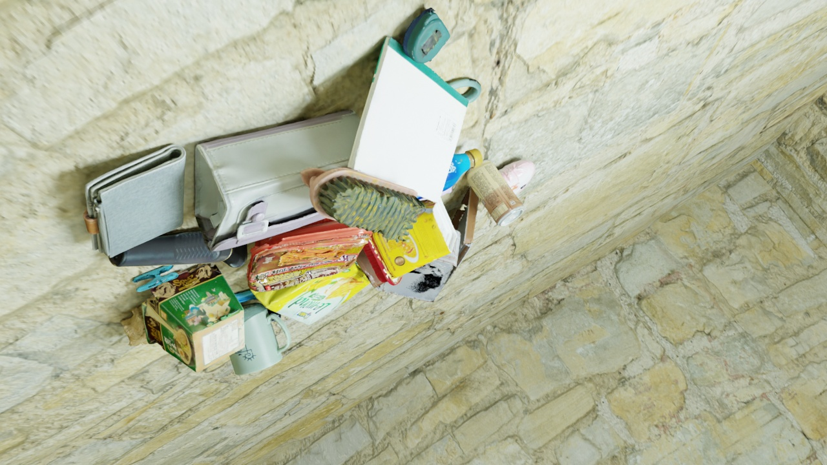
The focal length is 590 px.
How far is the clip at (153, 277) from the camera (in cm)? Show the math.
Opposite edges: (136, 289), (177, 273)
Physical span ≈ 6.0 cm
Apparent span = √((177 − 136)² + (289 − 273)²) = 44 px
Distance from the camera = focal length × physical span / apparent span = 590 × 6.0 / 44 = 80.5 cm
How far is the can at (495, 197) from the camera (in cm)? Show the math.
Opposite edges: (475, 167), (514, 220)
Physical span ≈ 12.0 cm
Apparent span = √((514 − 475)² + (220 − 167)²) = 66 px
Distance from the camera = focal length × physical span / apparent span = 590 × 12.0 / 66 = 107.3 cm
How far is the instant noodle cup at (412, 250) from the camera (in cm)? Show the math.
Opposite edges: (363, 271), (449, 217)
Physical span ≈ 16.0 cm
Apparent span = √((449 − 363)² + (271 − 217)²) = 102 px
Distance from the camera = focal length × physical span / apparent span = 590 × 16.0 / 102 = 92.5 cm
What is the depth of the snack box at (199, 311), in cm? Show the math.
Opposite edges: (148, 342), (234, 293)
Physical span ≈ 13.8 cm
Apparent span = √((234 − 148)² + (342 − 293)²) = 99 px
Distance from the camera = focal length × physical span / apparent span = 590 × 13.8 / 99 = 82.2 cm
